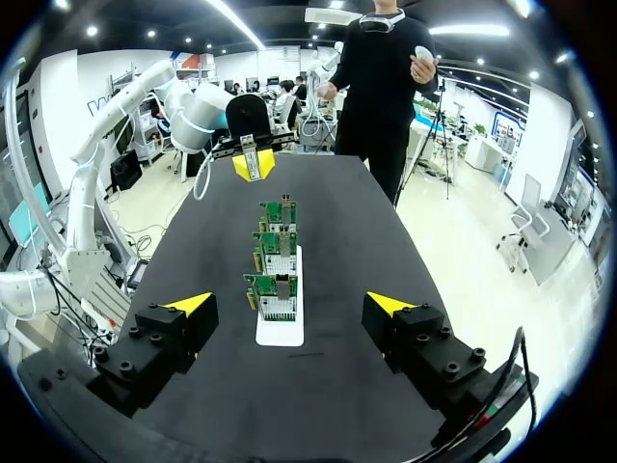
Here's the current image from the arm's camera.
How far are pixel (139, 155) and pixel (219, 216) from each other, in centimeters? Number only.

369.2

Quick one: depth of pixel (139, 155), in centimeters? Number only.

275.2

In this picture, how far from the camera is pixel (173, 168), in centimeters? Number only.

265.0

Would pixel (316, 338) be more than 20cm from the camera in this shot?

Yes

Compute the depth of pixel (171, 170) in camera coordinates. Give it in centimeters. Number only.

261.2

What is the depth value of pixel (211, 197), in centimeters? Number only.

62.4

